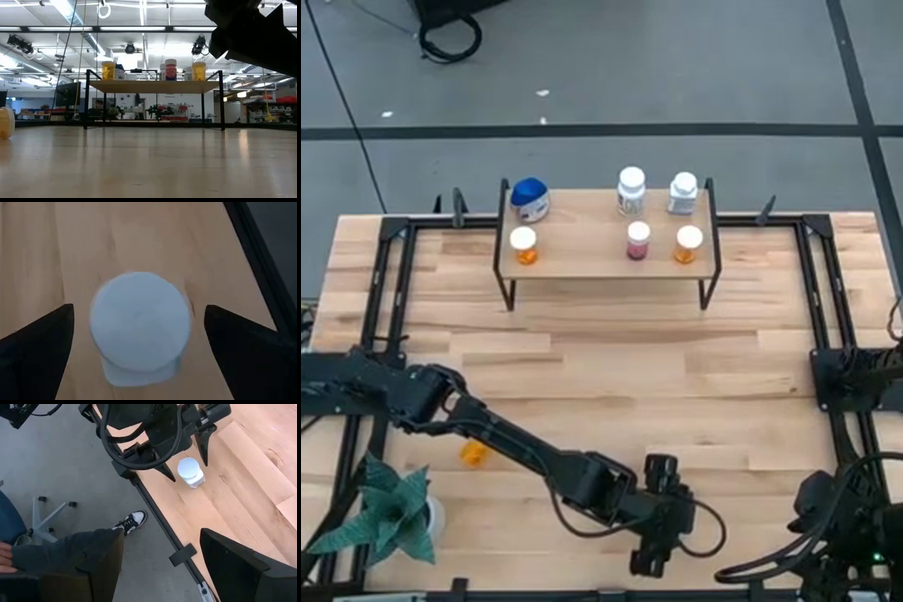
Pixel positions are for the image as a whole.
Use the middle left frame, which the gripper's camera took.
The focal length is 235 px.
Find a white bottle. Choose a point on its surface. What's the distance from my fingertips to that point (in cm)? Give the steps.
Where the fingertips would meet: pixel (144, 317), depth: about 11.0 cm
White bottle: pixel (138, 321), depth: about 8.7 cm
Forward = object depth - fingertip depth = 8.7 - 11.0 = -2.3 cm
Right of the fingertips: about -0.4 cm
Down from the fingertips: about -0.2 cm
Total distance = sqrt(forward^2 + right^2 + down^2) = sqrt((-2.3)^2 + (-0.4)^2 + (-0.2)^2) = 2.3 cm
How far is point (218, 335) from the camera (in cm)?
9.5
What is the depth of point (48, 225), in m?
0.202
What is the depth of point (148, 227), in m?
0.200
